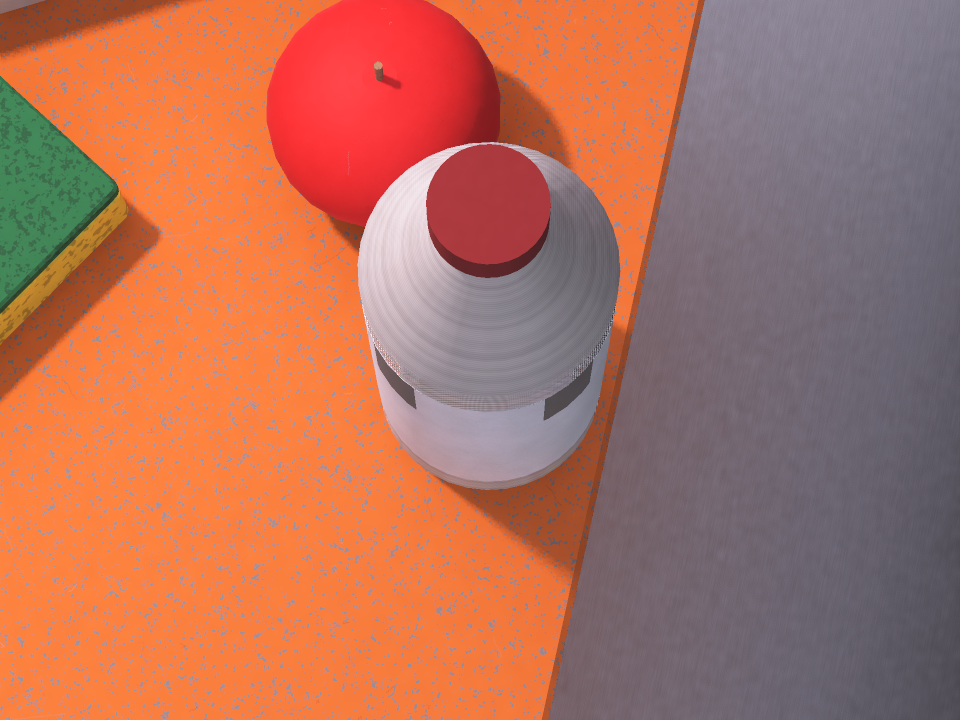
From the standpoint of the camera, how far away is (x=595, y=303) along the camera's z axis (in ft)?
2.302

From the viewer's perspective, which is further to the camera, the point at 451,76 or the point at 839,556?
the point at 839,556

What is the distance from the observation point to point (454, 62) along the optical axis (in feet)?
2.652

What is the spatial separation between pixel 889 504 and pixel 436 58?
1.020 metres

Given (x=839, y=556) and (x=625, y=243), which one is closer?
(x=625, y=243)

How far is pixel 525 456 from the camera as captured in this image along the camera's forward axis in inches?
31.29

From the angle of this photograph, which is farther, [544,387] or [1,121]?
[1,121]

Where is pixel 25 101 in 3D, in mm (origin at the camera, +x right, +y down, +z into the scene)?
(-140, -80, 838)

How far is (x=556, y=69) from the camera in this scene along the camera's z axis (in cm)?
87.1

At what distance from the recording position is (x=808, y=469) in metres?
1.775

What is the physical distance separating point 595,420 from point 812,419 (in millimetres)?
955

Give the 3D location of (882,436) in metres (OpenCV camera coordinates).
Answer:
(0.263, 0.050, 1.780)

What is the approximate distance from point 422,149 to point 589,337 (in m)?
0.122

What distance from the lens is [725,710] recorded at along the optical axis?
5.711 feet

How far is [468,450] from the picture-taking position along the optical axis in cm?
78.0

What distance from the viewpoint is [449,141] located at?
31.76 inches

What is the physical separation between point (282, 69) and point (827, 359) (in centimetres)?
101.9
